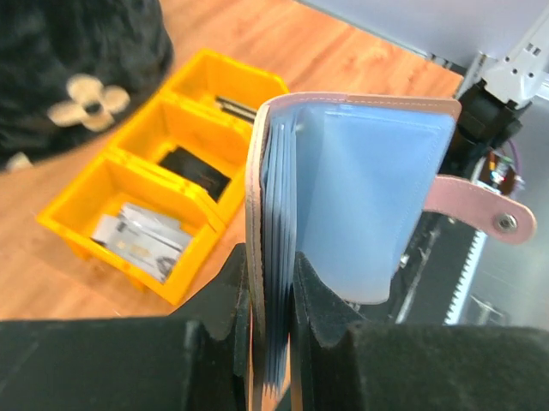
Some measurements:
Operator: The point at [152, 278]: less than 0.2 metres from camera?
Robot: Nope
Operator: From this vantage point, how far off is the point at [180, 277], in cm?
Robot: 43 centimetres
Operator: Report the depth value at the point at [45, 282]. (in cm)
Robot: 46 centimetres
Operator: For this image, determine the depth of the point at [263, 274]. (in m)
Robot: 0.10 metres
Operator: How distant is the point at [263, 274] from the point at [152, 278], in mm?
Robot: 341 millimetres
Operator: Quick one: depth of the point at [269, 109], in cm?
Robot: 13 centimetres
